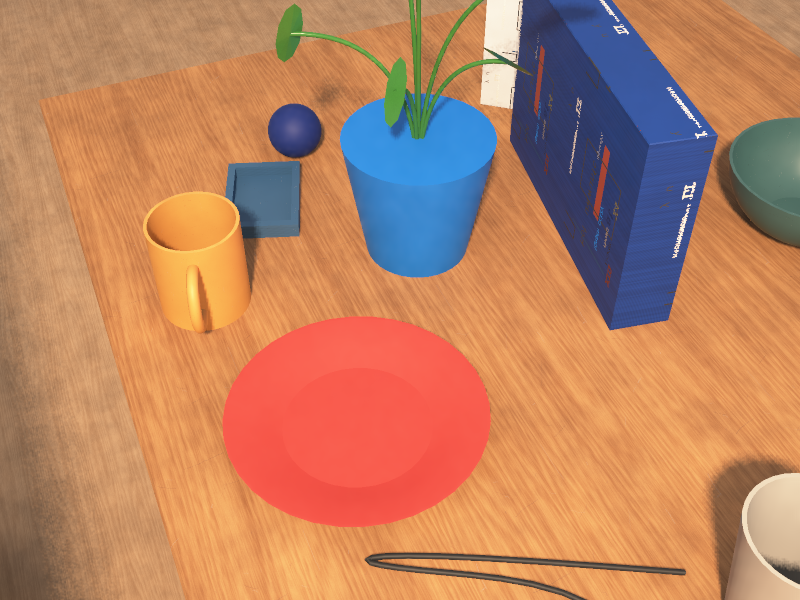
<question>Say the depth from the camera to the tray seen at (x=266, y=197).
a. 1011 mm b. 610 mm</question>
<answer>a</answer>
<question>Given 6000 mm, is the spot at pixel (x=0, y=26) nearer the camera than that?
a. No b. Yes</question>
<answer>b</answer>
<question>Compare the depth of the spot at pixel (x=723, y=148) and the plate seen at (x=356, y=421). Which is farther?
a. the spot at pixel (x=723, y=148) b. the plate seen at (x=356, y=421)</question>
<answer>a</answer>
